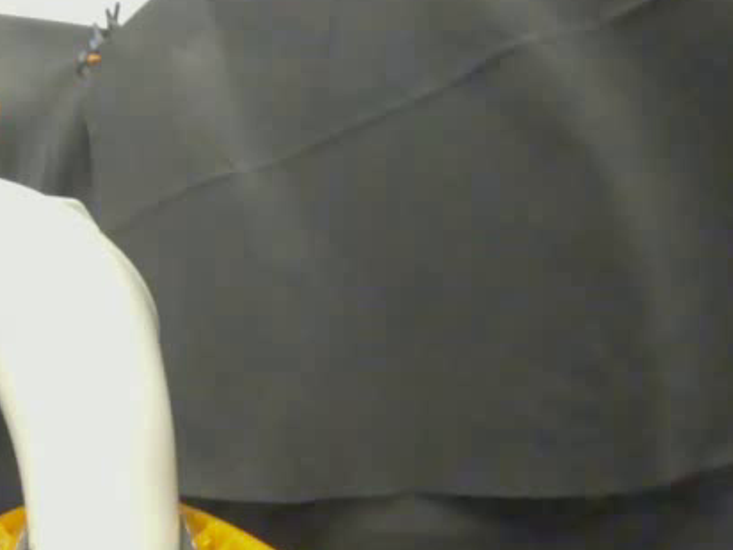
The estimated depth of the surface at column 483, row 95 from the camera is 43 cm.
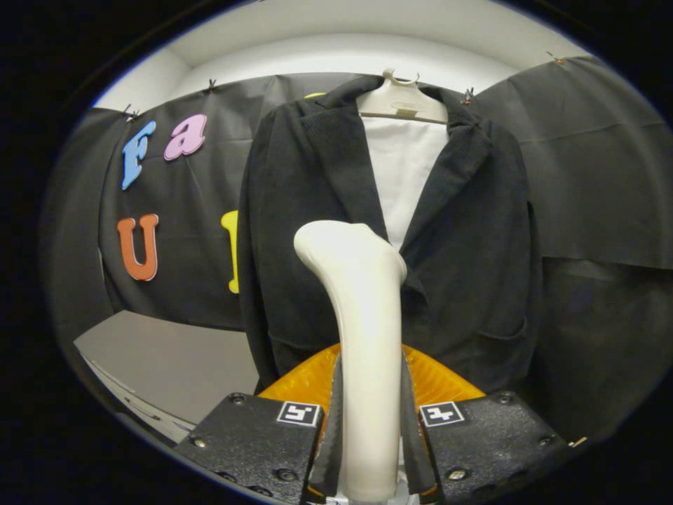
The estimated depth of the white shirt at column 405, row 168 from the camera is 23 cm.
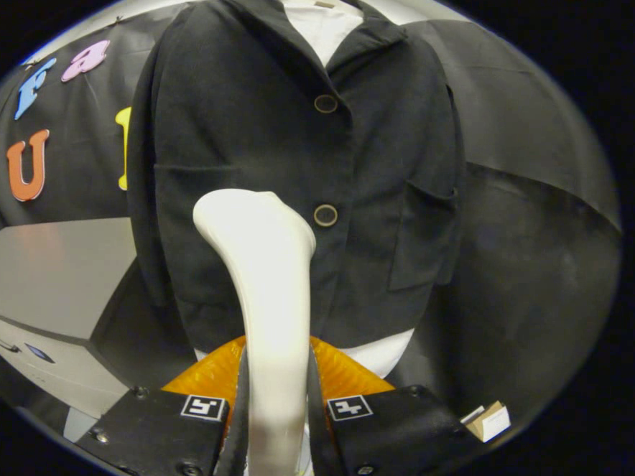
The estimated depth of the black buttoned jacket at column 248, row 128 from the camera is 18 cm.
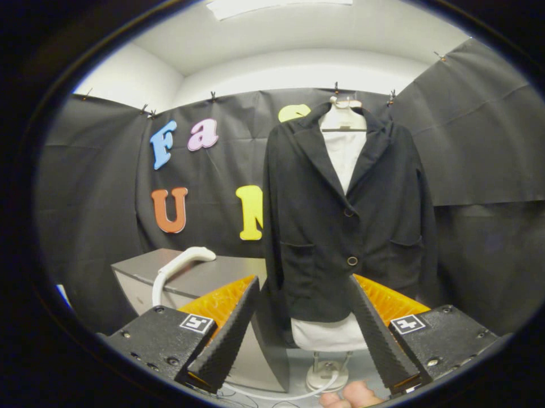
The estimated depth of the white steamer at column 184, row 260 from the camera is 51 cm.
